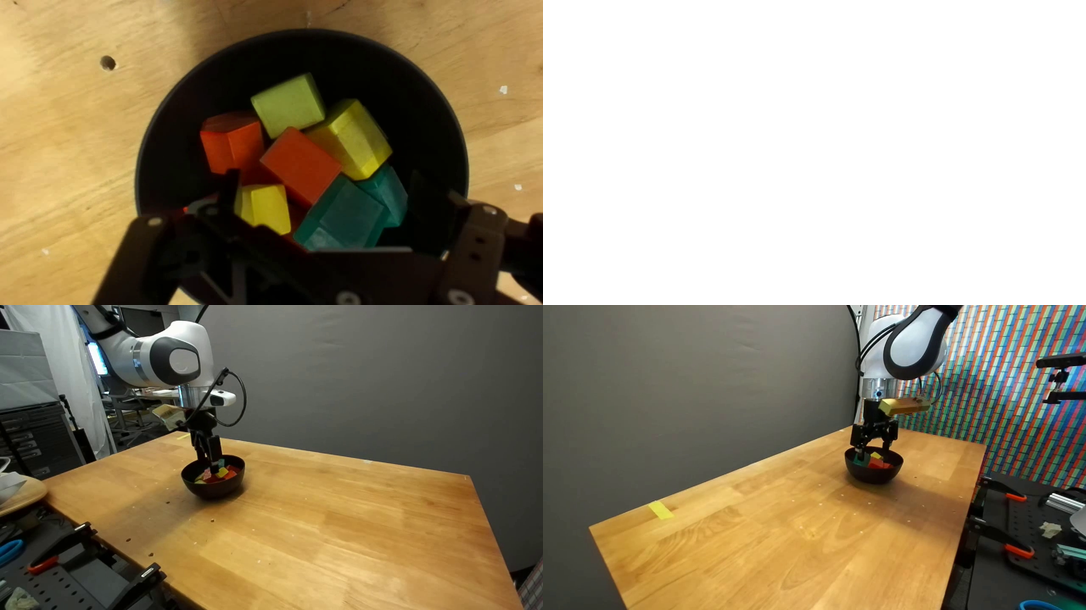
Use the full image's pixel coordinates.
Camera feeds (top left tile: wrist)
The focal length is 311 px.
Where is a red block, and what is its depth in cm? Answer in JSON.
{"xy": [302, 165], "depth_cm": 16.8}
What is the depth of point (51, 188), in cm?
22.7
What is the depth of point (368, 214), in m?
0.176
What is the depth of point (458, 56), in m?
0.202
